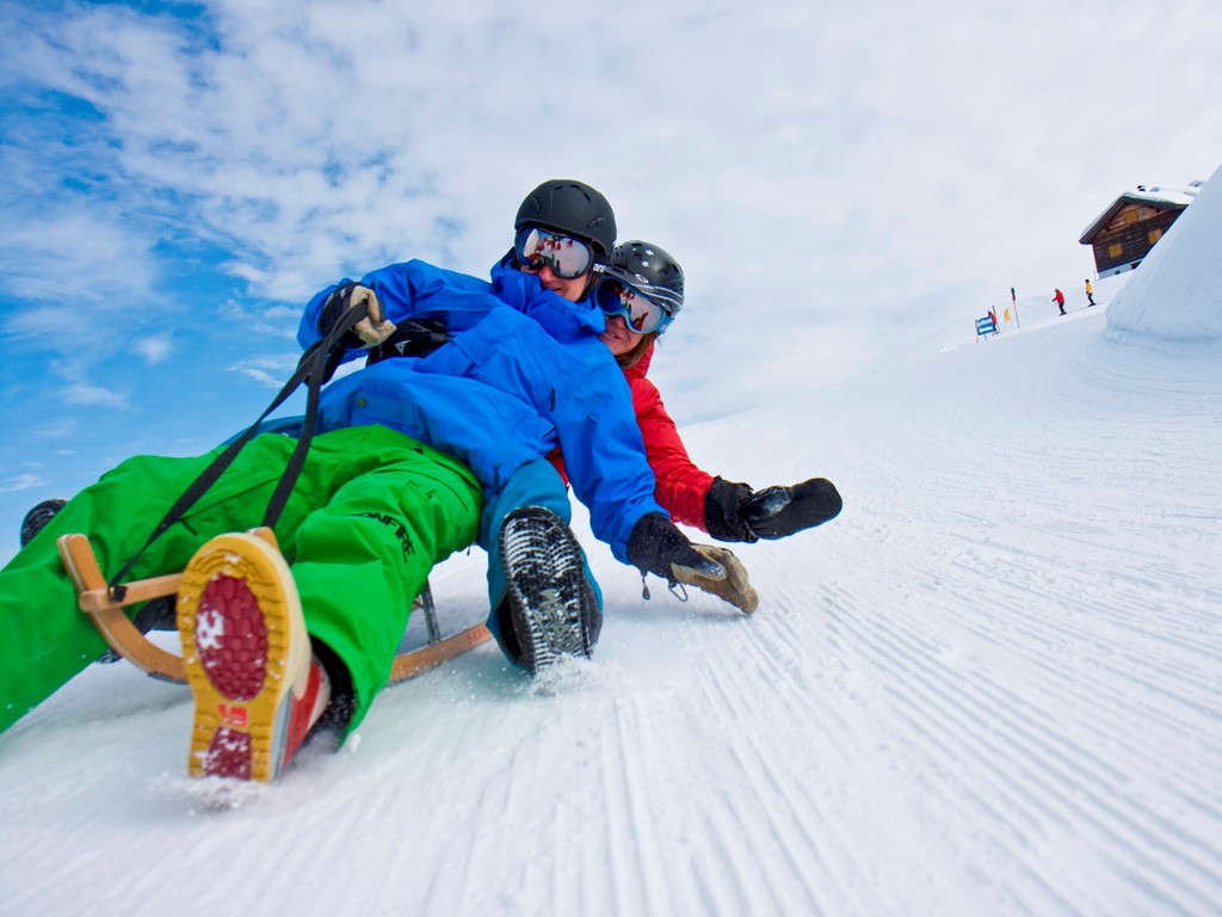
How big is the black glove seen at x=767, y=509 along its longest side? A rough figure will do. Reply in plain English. Roughly 1 foot.
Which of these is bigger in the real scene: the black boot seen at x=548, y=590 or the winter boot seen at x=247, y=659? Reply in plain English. I'd go with the winter boot.
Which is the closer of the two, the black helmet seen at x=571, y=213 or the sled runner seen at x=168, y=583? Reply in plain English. The sled runner is the nearer one.
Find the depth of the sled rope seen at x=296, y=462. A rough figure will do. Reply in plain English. About 4 feet from the camera.
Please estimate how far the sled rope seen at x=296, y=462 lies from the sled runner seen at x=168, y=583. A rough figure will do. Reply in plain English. My estimate is 1 foot.
